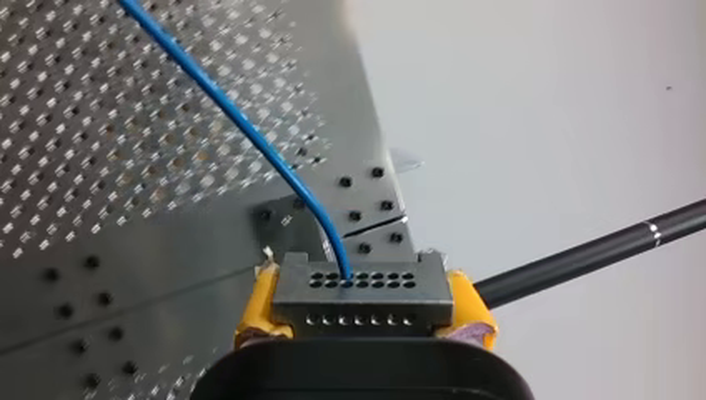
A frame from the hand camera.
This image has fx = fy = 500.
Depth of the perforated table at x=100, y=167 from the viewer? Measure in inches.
15.5 inches from the camera.
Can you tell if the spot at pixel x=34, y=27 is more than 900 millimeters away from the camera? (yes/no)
no
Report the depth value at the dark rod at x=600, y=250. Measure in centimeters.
Somewhere near 51.1 centimeters.
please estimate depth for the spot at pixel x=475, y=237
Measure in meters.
About 0.493 meters.
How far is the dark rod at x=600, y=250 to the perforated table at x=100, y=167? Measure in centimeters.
They're about 46.9 centimeters apart.
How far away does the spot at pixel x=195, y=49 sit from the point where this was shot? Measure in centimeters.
That's 40.1 centimeters.
